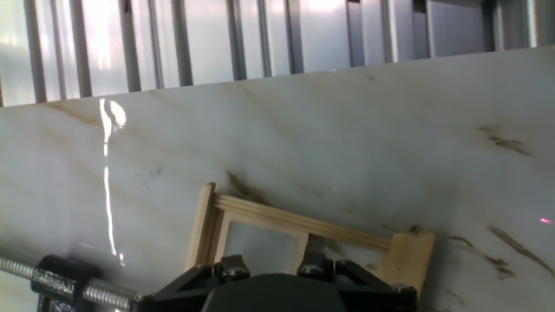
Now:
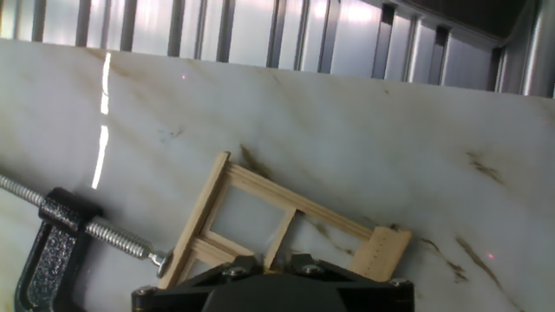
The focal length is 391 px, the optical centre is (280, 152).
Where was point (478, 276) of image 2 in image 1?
[524, 267]
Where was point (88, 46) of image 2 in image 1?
[49, 100]
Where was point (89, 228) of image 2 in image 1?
[86, 293]
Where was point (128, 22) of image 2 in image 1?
[82, 64]
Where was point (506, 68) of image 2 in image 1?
[503, 21]
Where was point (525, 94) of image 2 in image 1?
[533, 46]
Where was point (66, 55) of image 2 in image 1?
[28, 114]
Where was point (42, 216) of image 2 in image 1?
[36, 289]
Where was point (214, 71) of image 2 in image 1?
[180, 97]
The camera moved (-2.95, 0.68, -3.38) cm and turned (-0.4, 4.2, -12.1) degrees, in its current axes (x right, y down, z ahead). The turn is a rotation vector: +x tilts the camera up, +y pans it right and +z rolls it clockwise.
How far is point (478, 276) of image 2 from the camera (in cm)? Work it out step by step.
Same point in image 1: (524, 267)
Lens distortion: small
Corrected for the turn = (524, 267) rotated by (0.4, -4.2, 12.1) degrees = (458, 303)
Shift in y = 303 - 276 = 27 px
Pixels from centre = 303 - 152 = 151 px
Depth = (focal length × move down - pixels from centre × move ahead) / shift = (391 × 0.68 - 151 × (-3.38)) / 27 = (265.88 - (-510.38)) / 27 = 776.26 / 27 = 28.8 cm
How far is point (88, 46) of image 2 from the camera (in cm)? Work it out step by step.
Same point in image 1: (49, 100)
Lens distortion: small
Corrected for the turn = (49, 100) rotated by (0.4, -4.2, 12.1) degrees = (26, 42)
Shift in x = 26 - 88 = -62 px
Pixels from centre = 26 - 280 = -254 px
Depth = (focal length × move right - pixels from centre × move ahead) / shift = (391 × (-2.95) - (-254) × (-3.38)) / (-62) = (-1153.45 - 858.52) / (-62) = -2011.97 / (-62) = 32.5 cm
